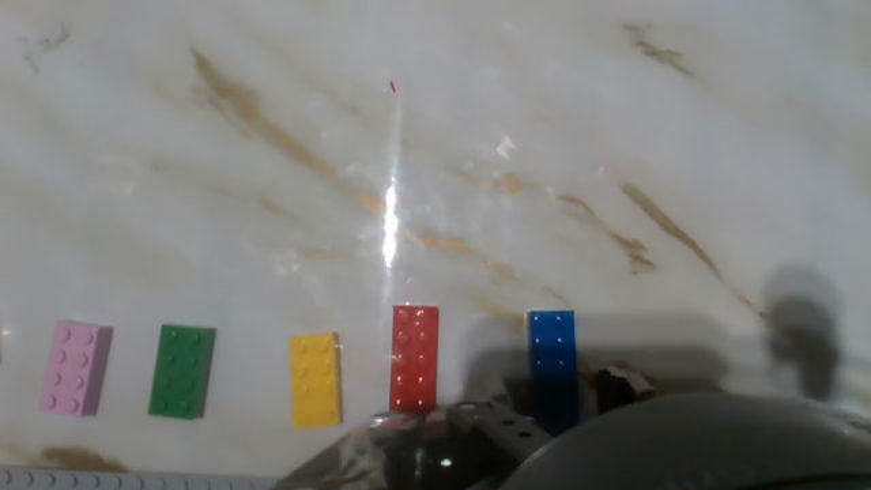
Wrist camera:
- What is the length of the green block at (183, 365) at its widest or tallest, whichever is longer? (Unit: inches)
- 1.3 inches.
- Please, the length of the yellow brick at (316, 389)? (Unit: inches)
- 1.3 inches.
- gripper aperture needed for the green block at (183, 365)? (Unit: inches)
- 0.7 inches.
